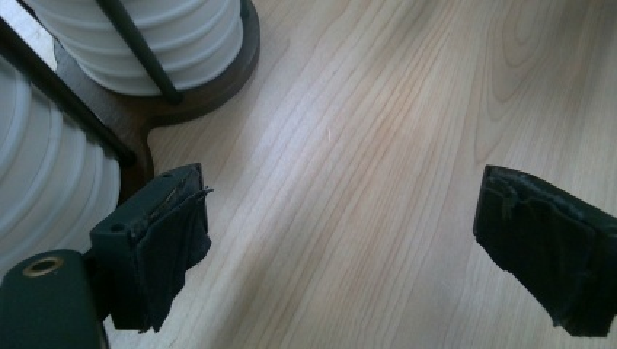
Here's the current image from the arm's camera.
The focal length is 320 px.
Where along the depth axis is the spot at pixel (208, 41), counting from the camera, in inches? 5.6 in
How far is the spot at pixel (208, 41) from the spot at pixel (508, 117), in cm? 17.0 cm
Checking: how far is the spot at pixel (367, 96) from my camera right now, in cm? 18.1 cm
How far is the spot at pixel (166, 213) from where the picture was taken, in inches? 3.0 in
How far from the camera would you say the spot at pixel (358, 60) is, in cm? 18.9 cm
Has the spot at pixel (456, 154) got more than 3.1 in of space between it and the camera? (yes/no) yes
